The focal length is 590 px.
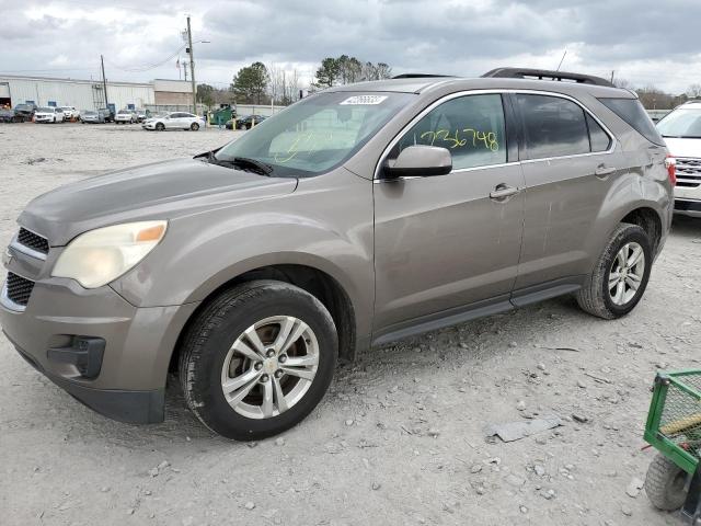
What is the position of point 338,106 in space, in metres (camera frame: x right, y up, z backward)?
(-0.07, 0.97, -3.65)

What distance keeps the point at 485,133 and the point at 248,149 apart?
4.92 ft

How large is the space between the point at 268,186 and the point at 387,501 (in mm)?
1548

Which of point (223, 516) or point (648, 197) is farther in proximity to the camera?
point (648, 197)

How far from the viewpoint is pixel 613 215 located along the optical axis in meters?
4.18

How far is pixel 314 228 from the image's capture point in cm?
288

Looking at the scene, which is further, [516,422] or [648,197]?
[648,197]

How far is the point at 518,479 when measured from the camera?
2674 millimetres

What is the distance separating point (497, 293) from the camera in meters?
3.72

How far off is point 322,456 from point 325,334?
0.58 meters

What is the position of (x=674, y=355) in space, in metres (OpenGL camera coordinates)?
(2.22, -0.63, -4.03)

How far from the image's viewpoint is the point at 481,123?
3607 mm

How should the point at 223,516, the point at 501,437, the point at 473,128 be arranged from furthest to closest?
the point at 473,128 > the point at 501,437 > the point at 223,516

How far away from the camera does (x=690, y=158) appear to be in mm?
7824

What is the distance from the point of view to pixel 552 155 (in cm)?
388

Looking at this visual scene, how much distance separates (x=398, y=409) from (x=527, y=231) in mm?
1388

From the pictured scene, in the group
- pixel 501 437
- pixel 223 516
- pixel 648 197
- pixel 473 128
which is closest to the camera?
pixel 223 516

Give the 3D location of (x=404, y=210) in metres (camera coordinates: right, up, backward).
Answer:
(0.29, 0.28, -3.15)

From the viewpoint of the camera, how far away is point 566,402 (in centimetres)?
337

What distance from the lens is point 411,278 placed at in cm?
323

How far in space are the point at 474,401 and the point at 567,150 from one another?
6.04 ft

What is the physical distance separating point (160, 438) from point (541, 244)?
2.56m

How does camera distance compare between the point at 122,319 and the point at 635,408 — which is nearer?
the point at 122,319
